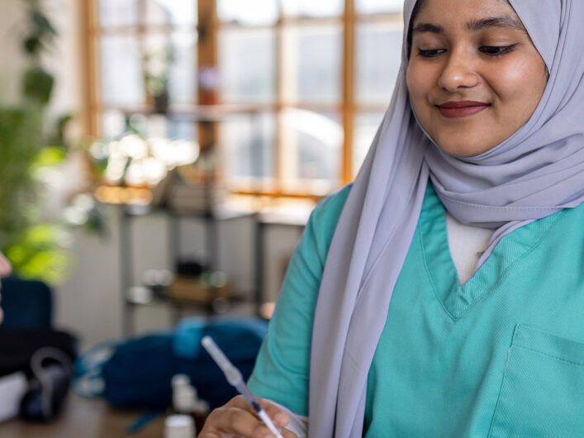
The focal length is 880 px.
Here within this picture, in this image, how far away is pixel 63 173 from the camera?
5796 millimetres

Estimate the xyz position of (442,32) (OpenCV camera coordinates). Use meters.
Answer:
(0.19, -0.24, 1.12)

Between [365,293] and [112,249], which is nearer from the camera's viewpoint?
[365,293]

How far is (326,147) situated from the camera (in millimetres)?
5081

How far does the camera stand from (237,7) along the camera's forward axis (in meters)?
5.25

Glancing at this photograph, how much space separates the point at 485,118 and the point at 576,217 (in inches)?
6.8

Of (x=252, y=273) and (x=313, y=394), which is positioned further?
(x=252, y=273)

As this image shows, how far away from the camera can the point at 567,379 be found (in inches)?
42.3

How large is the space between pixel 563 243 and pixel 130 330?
4534mm

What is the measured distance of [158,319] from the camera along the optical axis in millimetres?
5402

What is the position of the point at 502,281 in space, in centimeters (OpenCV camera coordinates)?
(27, 8, 112)

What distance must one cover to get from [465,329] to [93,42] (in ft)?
17.1

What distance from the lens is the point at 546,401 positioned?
1.08m

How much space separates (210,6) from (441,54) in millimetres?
4363

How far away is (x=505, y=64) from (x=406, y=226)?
0.88ft

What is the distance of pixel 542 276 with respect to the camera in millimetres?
1115

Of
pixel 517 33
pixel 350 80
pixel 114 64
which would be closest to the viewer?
pixel 517 33

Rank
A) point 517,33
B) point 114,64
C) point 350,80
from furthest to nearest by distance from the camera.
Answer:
point 114,64 > point 350,80 > point 517,33

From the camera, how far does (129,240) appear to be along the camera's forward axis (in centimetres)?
550

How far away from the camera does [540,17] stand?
1.10 metres

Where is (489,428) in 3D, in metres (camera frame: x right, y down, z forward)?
(0.25, 0.26, 1.10)

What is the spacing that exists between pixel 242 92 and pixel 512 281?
4341mm
